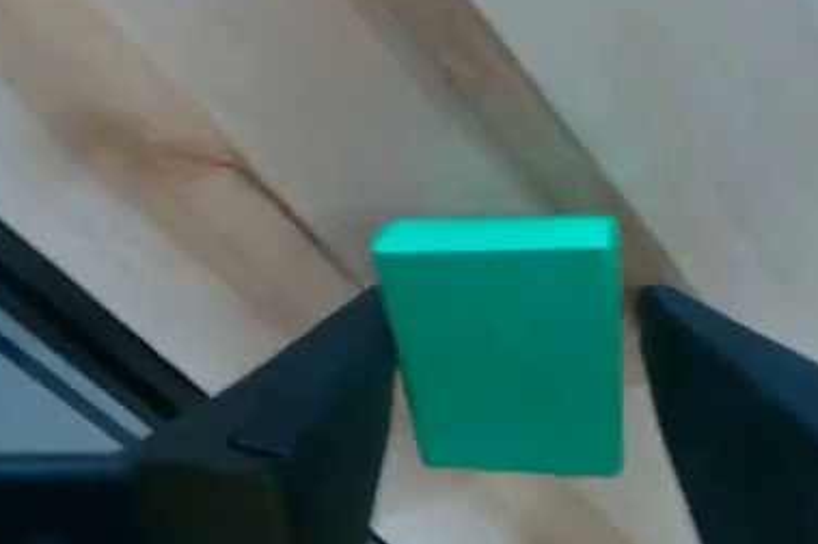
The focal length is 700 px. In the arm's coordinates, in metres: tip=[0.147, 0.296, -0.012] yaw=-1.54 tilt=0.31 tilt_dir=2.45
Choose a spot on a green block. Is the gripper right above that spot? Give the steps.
Green block: at (497, 286)
Going straight down, the gripper lands at: (532, 311)
Offset right in the picture ≈ -0.003 m
Offset up in the picture ≈ 0.018 m
Picture right, in the arm's axes = (cos(yaw), sin(yaw)) = (cos(-1.54), sin(-1.54)) = (0.031, -1.000)
Picture up, in the arm's axes = (-sin(yaw), cos(yaw)) = (1.000, 0.031)
Move = offset right × picture right + offset up × picture up = -0.003 × (0.031, -1.000) + 0.018 × (1.000, 0.031) = (0.018, 0.004) m
New position = tip + move = (0.147, 0.296) + (0.018, 0.004) = (0.165, 0.300) m
Distance to move = √(0.018² + 0.004²) = 0.018 m
Lined up (within 0.02 m)? 0.018 < 0.02, so yes
